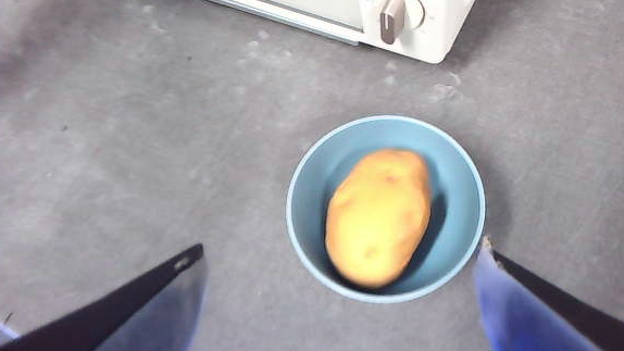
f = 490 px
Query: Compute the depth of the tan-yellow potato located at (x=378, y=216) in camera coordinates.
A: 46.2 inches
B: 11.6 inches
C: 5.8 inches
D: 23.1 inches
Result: B
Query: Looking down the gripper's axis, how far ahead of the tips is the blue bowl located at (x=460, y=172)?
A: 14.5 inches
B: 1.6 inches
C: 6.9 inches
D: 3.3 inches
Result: C
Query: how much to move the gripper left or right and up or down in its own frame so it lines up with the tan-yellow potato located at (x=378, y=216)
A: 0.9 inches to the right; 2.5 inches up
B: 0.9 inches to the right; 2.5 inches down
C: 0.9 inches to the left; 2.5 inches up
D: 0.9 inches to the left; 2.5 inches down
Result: B
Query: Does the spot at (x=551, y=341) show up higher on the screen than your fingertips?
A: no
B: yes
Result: A
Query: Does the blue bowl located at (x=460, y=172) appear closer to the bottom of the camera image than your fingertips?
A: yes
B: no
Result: B
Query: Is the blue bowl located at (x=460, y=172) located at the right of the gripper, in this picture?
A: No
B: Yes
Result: B
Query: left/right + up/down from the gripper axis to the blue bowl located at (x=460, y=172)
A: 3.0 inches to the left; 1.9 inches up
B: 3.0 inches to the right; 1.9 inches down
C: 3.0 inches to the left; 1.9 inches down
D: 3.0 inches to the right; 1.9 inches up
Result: B
